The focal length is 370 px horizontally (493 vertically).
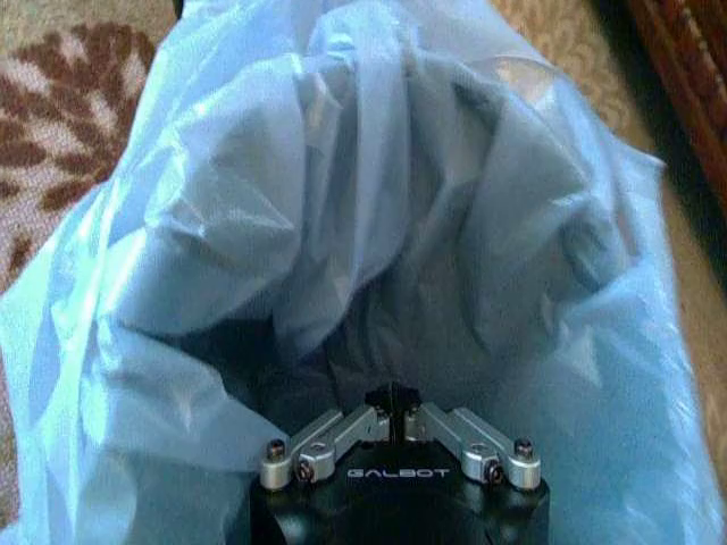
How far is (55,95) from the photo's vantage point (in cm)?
31.3

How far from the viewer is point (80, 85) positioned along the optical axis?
1.054 feet

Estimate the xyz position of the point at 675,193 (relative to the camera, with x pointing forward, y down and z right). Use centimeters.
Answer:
(63.2, -11.1, 52.9)

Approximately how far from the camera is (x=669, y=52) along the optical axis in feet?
1.71

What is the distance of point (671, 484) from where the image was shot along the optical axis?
147 millimetres

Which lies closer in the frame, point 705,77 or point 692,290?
point 705,77

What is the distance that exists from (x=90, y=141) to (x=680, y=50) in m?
0.72

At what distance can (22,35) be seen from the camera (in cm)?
31.5

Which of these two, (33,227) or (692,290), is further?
(692,290)

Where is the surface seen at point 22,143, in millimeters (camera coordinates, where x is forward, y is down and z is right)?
(299, -83, -280)

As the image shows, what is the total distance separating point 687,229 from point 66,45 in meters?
0.87

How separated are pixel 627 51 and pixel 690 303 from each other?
338 mm

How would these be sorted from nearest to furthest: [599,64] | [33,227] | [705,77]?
[33,227], [705,77], [599,64]

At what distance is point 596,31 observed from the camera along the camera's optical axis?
0.62m

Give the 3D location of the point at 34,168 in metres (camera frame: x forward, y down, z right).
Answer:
(0.299, -0.068, -0.271)

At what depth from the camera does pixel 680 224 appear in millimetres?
625

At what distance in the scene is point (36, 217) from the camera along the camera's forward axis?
29.4 cm

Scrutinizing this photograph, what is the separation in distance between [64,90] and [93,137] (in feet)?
0.13

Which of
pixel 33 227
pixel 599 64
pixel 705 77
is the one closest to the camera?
pixel 33 227

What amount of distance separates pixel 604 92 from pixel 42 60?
736 mm

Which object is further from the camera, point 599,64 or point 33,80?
point 599,64

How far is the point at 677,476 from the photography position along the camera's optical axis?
0.478 ft
